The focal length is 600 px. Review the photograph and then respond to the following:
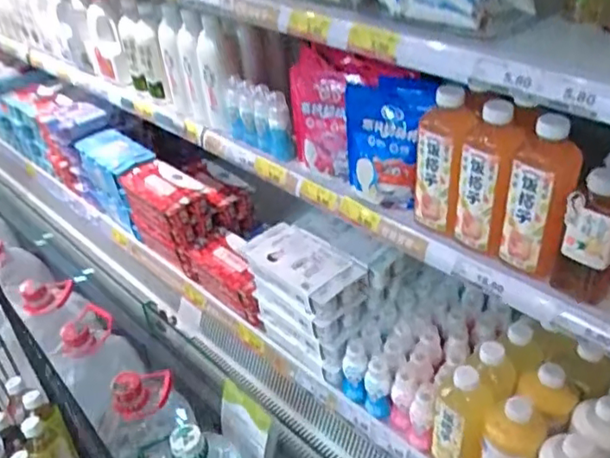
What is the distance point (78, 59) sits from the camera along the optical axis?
1.967 m

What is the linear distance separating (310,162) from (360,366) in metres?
0.423

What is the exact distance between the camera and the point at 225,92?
1.370 meters

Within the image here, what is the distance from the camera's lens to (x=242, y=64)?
1.232m

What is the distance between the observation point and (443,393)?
3.434ft

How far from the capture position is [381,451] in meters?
1.198

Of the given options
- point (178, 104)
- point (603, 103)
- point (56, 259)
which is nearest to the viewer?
point (603, 103)

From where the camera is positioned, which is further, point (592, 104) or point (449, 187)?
point (449, 187)

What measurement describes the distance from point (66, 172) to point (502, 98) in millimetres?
1643

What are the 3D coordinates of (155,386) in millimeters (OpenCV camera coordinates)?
(-339, 356, 1365)

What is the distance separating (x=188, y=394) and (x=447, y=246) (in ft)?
2.760

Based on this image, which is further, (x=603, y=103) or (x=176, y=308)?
(x=176, y=308)

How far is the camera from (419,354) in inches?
46.47

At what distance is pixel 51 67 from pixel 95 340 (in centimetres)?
119.7

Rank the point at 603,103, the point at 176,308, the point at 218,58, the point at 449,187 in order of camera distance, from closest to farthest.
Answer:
the point at 603,103 → the point at 449,187 → the point at 218,58 → the point at 176,308

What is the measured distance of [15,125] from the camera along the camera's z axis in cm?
237.8

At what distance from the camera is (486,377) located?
3.459 feet

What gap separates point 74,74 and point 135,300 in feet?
2.869

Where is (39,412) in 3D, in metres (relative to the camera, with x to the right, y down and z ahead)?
(-0.475, 0.328, 1.080)

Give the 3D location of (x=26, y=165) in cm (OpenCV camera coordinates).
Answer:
(-112.3, -25.6, 243.6)

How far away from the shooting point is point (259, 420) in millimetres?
1242

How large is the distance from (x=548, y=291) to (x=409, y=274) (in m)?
0.413

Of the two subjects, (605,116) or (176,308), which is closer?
(605,116)
